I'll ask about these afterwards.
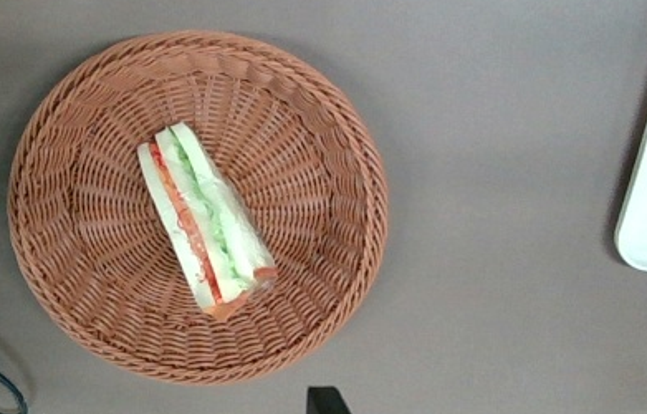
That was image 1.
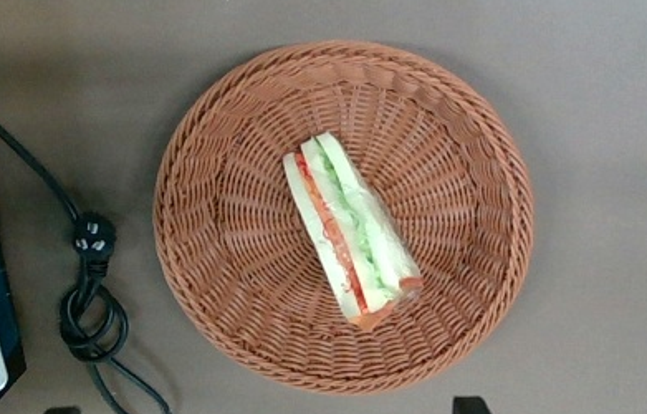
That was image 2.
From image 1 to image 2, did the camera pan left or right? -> left
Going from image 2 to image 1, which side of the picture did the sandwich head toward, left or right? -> left
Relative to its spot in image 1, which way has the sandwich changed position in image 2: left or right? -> right
